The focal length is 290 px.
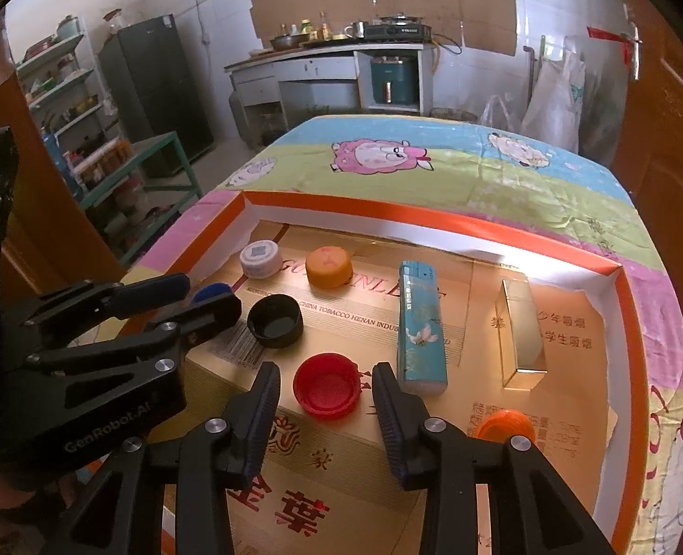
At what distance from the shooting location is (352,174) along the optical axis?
0.289m

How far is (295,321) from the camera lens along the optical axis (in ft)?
0.519

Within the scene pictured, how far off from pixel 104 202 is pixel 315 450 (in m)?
2.107

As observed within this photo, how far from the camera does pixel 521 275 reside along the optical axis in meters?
0.170

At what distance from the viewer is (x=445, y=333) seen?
14.8 centimetres

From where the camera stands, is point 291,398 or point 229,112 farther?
point 229,112

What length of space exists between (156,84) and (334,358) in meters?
2.663

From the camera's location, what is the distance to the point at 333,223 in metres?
0.215

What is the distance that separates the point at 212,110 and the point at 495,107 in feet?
7.903

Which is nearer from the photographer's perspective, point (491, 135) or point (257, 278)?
point (257, 278)

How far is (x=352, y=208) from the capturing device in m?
0.199

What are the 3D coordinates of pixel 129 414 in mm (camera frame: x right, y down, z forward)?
(-63, 40, 62)

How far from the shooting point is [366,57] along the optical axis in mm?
1197

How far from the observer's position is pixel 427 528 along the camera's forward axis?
0.044 m

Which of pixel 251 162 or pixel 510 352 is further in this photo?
pixel 251 162

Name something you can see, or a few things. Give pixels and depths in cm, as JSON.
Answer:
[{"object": "orange-rimmed tray", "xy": [432, 218], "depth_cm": 17.9}, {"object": "upturned red cap", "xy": [327, 391], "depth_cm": 12.9}, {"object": "small orange cap", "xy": [505, 425], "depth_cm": 10.1}, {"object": "teal box", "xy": [421, 326], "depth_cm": 13.9}, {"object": "black cap", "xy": [275, 322], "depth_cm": 16.0}, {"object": "gold box", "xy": [522, 333], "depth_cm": 12.2}]

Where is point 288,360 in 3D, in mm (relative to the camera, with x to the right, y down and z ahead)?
(-28, 44, 146)

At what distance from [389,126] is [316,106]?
162.0 centimetres
